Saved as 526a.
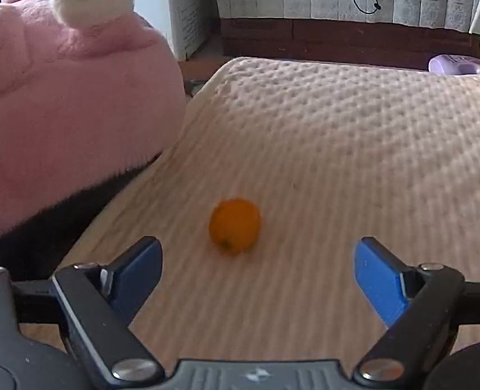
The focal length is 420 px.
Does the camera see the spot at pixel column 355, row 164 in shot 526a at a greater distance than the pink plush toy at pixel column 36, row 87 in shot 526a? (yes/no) Yes
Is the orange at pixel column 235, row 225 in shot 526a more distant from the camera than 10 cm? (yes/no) Yes
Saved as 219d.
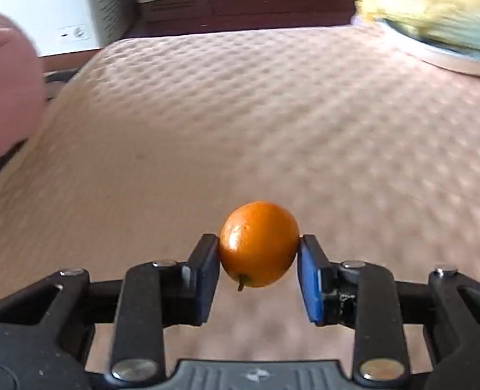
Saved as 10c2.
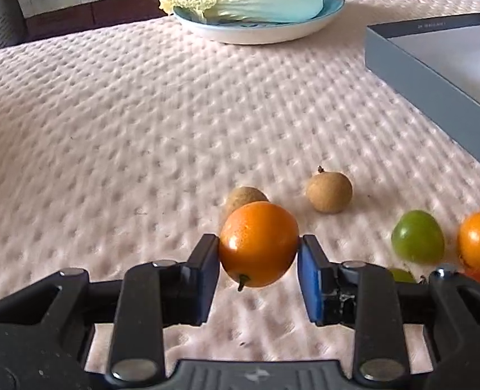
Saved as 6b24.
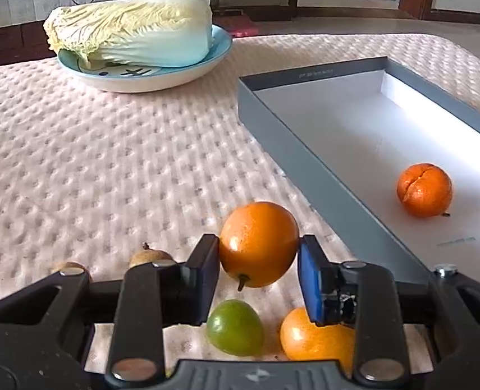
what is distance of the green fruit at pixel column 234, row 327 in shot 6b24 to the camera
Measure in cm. 19.2 cm
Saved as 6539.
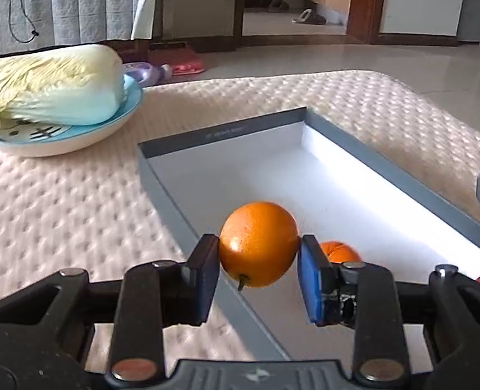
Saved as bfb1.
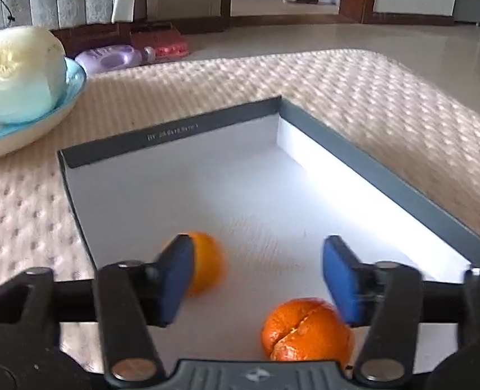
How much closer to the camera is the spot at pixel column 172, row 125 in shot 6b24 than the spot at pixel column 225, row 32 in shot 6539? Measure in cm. 177.2 cm
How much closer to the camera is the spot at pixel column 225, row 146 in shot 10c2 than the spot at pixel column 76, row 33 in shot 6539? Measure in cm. 122.9 cm
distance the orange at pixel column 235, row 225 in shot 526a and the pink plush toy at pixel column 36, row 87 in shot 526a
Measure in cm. 14.9 cm
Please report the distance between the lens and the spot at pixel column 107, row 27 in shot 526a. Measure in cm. 25.6 cm
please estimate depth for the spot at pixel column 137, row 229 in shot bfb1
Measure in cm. 25.0 cm
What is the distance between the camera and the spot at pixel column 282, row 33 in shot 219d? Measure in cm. 46.6 cm
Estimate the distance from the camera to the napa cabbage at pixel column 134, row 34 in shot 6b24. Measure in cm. 41.1 cm
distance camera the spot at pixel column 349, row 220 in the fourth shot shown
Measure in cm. 24.4 cm
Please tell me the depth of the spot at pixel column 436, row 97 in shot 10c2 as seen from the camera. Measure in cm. 28.2 cm
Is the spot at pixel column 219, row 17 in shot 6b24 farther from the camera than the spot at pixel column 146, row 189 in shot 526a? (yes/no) Yes
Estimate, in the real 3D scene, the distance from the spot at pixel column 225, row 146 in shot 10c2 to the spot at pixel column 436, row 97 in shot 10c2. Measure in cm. 16.1 cm
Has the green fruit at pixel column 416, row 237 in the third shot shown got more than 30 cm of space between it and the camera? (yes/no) No
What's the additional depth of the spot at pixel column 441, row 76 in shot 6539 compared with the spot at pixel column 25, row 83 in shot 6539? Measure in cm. 181.8 cm
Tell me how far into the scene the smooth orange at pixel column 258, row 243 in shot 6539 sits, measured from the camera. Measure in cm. 14.2 cm
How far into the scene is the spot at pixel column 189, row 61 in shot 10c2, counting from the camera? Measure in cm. 41.0 cm
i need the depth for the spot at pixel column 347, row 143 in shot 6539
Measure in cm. 36.1 cm
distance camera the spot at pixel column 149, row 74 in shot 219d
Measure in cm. 41.1 cm
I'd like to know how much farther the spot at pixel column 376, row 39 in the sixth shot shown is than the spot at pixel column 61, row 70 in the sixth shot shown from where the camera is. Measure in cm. 189.8 cm
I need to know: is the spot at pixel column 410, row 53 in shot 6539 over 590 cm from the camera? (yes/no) No
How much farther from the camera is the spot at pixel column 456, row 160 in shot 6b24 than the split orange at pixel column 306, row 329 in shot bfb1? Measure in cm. 16.9 cm
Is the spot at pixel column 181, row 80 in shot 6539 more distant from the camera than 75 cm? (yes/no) Yes
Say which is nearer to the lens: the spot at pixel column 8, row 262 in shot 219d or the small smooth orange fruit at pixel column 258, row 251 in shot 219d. The small smooth orange fruit at pixel column 258, row 251 in shot 219d
